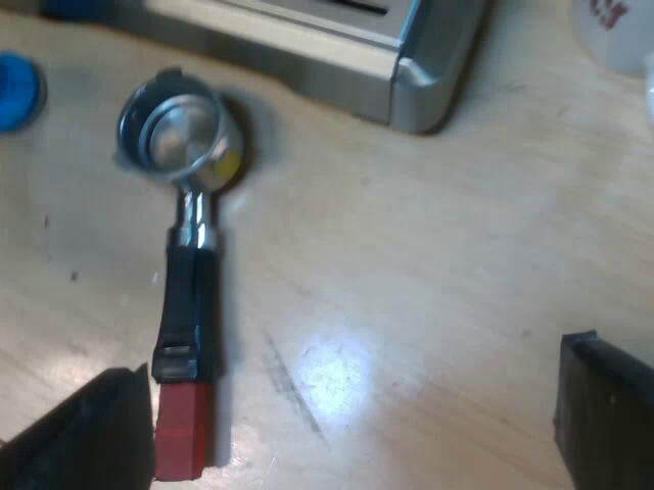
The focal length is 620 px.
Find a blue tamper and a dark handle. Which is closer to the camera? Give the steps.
Blue tamper: pixel (15, 90), depth ≈ 36.7 cm
Dark handle: pixel (189, 297), depth ≈ 32.0 cm
Depths: 32.0 < 36.7
Closer: dark handle
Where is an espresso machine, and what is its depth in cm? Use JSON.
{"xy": [347, 46], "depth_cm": 29.5}
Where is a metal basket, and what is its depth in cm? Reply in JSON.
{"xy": [182, 139], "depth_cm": 34.3}
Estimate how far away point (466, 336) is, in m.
0.315
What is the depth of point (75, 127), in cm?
37.6
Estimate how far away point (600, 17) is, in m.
0.299
